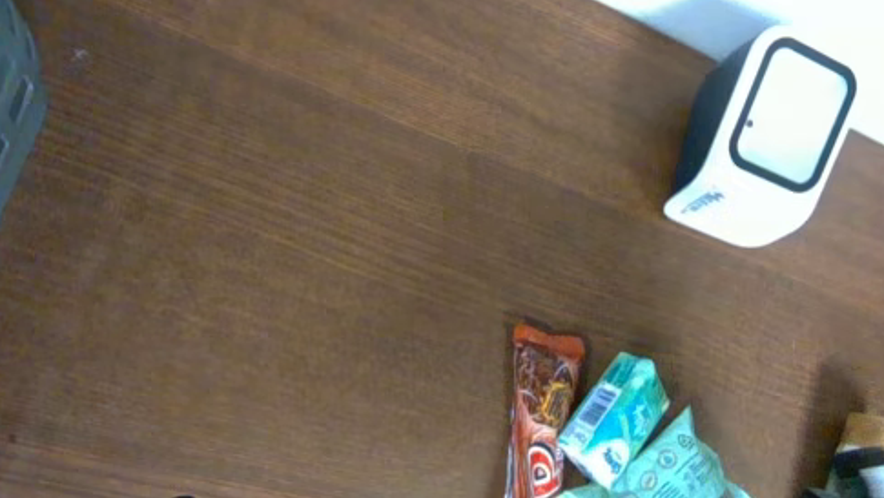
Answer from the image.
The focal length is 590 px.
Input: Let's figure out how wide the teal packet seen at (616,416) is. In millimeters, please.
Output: 48mm
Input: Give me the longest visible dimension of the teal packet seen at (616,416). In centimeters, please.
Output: 8.3cm
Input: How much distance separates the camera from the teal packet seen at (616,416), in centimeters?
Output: 37.8cm
